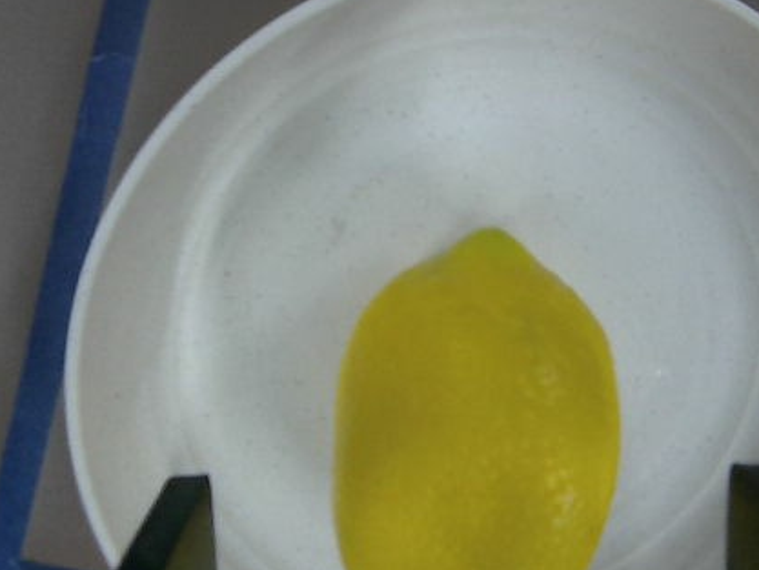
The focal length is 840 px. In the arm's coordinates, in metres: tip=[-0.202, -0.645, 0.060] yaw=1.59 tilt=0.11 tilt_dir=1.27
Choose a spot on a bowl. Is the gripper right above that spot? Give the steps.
Bowl: at (583, 101)
Spot straight below the gripper: (466, 494)
Error right in the picture ≈ 0.038 m
Error up in the picture ≈ 0.072 m
Picture right, in the arm's axes = (cos(yaw), sin(yaw)) = (cos(1.59), sin(1.59)) = (-0.019, 1.000)
Picture up, in the arm's axes = (-sin(yaw), cos(yaw)) = (-1.000, -0.019)
Move = error right × picture right + error up × picture up = 0.038 × (-0.019, 1.000) + 0.072 × (-1.000, -0.019) = (-0.073, 0.037) m
New position = tip + move = (-0.202, -0.645) + (-0.073, 0.037) = (-0.275, -0.608) m
Length of the move = √((-0.073)² + 0.037²) = 0.082 m
Lined up (within 0.02 m)? 0.082 ≥ 0.02, so no
